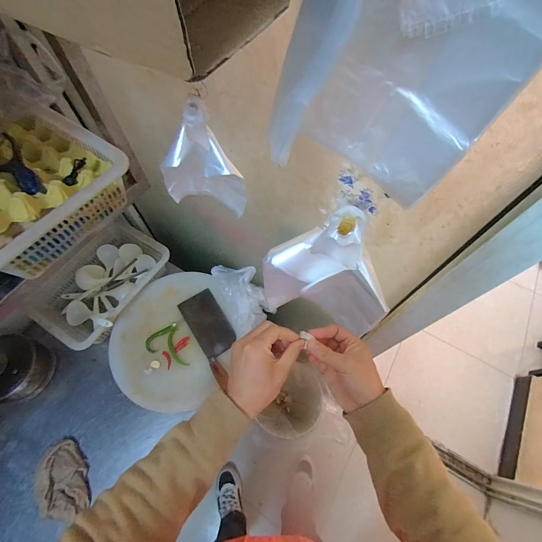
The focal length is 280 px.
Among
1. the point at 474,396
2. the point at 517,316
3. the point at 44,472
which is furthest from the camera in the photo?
the point at 517,316

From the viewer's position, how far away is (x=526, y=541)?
1013 millimetres

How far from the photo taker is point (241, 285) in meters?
0.750

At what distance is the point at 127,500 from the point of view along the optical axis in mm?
301

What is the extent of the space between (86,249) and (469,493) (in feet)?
6.090

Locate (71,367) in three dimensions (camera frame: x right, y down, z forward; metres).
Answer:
(-0.530, 0.258, 0.754)

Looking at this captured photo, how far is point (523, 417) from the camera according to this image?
4.401 feet

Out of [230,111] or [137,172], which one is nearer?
[230,111]

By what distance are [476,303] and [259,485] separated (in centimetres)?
148.4

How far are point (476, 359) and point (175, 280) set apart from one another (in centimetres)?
162.9

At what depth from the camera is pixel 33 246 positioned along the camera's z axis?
0.404m

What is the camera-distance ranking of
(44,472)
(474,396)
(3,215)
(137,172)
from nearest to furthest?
(3,215) < (137,172) < (44,472) < (474,396)

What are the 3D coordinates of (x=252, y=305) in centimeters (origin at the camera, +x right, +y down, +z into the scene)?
(-4.9, 9.2, 76.1)

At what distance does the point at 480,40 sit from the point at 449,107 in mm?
46

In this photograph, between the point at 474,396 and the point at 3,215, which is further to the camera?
the point at 474,396

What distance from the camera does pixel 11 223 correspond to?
1.279 ft

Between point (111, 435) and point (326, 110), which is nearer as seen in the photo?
point (326, 110)

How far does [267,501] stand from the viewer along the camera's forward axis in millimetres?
1246

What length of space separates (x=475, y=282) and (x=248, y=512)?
1.428 meters

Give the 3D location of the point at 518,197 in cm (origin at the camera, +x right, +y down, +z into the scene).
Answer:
(24.1, -7.2, 27.5)

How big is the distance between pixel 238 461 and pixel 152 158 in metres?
1.375

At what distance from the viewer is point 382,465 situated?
1.170 ft

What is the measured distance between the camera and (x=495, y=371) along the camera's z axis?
149.2 cm
